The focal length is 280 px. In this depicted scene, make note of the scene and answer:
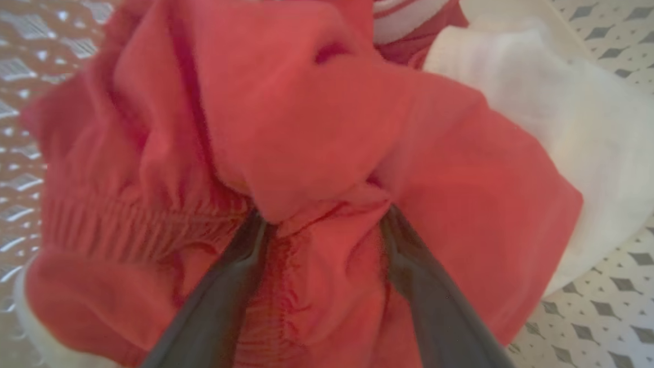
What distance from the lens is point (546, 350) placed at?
115 millimetres

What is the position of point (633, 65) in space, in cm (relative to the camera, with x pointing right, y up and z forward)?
(19.1, 7.4, 15.5)

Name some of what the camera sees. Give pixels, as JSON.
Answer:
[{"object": "red clothing", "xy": [313, 106]}]

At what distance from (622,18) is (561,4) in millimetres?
44

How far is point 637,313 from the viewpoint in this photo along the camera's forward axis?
95 millimetres

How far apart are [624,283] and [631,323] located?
1.5cm

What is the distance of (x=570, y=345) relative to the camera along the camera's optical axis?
0.108 meters

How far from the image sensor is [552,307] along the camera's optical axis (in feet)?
0.396

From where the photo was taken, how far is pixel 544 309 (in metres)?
0.123

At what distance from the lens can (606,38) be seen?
153mm

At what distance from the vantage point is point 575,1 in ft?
0.490

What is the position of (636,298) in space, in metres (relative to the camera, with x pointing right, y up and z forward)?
(0.118, -0.044, 0.097)

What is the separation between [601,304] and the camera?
0.348ft
